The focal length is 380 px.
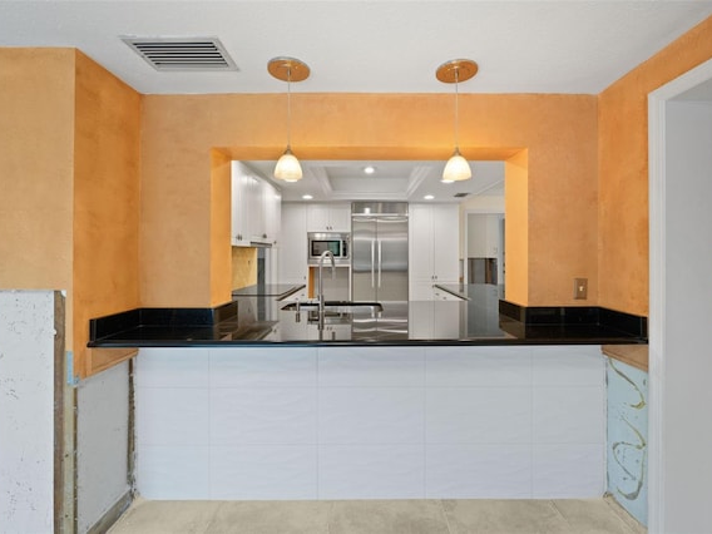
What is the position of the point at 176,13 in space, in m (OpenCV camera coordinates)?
(-0.67, -0.95, 1.45)

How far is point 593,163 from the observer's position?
208 cm

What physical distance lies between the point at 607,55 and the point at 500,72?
0.46 m

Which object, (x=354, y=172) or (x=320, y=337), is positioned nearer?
(x=320, y=337)

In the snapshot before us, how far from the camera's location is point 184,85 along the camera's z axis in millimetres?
2038

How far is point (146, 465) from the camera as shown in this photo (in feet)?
7.04

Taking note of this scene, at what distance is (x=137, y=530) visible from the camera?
192 cm

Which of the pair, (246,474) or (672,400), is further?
(246,474)

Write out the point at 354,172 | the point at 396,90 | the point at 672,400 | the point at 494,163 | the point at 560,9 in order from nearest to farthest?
the point at 560,9
the point at 672,400
the point at 396,90
the point at 494,163
the point at 354,172

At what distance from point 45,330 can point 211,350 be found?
2.37 ft

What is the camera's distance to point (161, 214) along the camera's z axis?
214cm

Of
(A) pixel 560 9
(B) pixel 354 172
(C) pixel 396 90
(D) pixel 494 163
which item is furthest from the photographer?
(B) pixel 354 172

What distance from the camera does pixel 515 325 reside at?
6.75 feet

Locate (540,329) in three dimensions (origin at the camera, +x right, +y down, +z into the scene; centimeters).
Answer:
(97, 33, 197)

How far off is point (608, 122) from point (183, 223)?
237 cm

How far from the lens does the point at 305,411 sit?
6.96ft

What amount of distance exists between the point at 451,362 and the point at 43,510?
2025mm

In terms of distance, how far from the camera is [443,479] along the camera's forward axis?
211 cm

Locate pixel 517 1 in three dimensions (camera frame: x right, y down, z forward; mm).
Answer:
(581, -953, 1352)

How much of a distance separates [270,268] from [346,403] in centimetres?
322

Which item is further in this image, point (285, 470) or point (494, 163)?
point (494, 163)

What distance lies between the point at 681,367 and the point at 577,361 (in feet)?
1.62

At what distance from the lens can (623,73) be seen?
1.85 m
